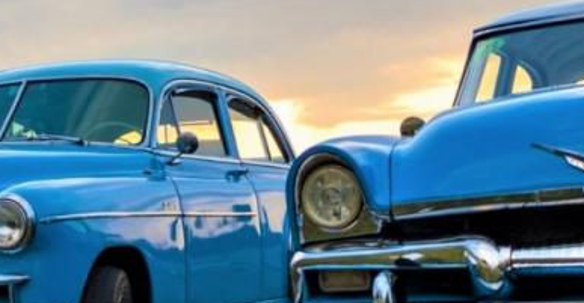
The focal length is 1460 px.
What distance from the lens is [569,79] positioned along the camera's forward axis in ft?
18.7

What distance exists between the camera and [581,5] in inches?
236

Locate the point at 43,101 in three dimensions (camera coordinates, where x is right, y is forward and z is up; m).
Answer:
(-1.27, 7.44, 0.25)

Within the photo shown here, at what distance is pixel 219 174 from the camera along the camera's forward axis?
25.1 feet

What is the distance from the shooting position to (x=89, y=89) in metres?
7.44

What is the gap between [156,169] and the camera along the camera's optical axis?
698 cm

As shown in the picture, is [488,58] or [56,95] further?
[56,95]

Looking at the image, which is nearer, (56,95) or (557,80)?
(557,80)

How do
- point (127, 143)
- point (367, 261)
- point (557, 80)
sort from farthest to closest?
point (127, 143) > point (557, 80) > point (367, 261)

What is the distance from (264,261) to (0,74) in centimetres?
173

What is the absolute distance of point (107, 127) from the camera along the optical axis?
24.0 ft

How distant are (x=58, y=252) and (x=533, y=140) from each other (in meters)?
2.33

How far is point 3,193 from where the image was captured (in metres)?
5.95

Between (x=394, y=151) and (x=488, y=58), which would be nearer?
(x=394, y=151)

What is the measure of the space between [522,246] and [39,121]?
3.72 metres

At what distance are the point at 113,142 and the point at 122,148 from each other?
20 centimetres

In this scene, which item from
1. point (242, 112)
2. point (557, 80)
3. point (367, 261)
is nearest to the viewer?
point (367, 261)

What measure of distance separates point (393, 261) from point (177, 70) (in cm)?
364

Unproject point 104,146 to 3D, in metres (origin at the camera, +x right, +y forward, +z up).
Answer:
(-0.90, 7.04, 0.02)

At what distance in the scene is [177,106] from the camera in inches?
302

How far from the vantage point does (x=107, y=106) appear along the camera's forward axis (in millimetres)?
7381

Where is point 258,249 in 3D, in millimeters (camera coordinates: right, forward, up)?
(-177, 7777, -524)

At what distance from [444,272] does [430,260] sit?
110mm
